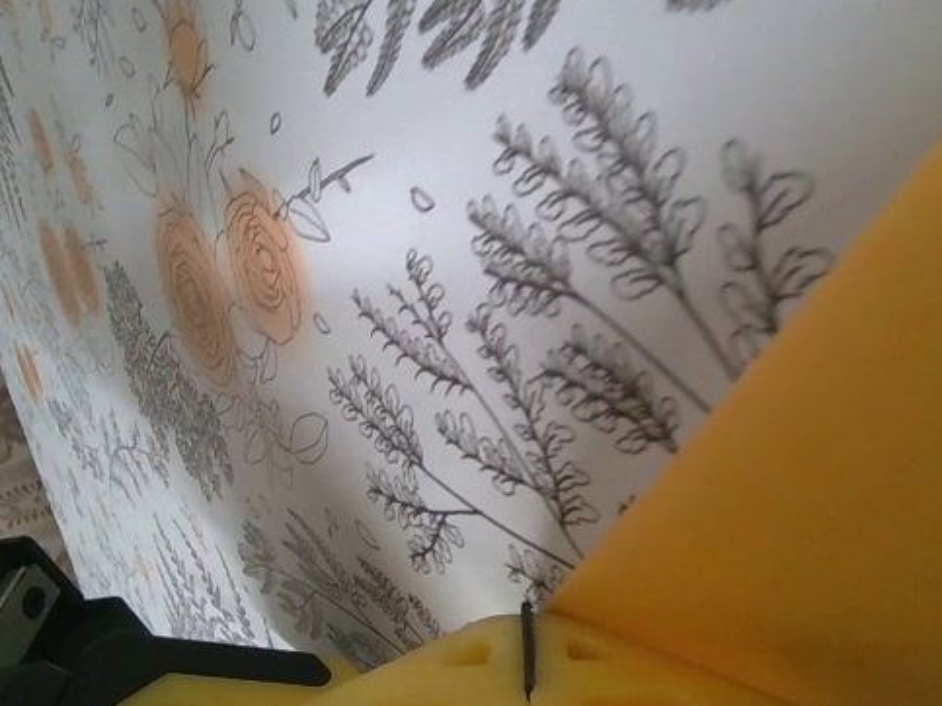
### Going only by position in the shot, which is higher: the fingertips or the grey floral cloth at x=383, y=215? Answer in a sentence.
The grey floral cloth at x=383, y=215 is higher in the shot.

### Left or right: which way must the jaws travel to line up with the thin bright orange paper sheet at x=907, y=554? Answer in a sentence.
Aligning the TCP with the thin bright orange paper sheet at x=907, y=554 requires a shift to the right.

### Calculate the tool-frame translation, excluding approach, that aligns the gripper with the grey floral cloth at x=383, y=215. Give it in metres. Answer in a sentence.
In the gripper's frame, pointing the fingers straight at the grey floral cloth at x=383, y=215 calls for a shift of 0.02 metres left and 0.05 metres up.

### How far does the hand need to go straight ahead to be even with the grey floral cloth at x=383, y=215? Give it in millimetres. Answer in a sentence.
In the gripper's forward direction, the gap from the tips to the grey floral cloth at x=383, y=215 measures 24 millimetres.

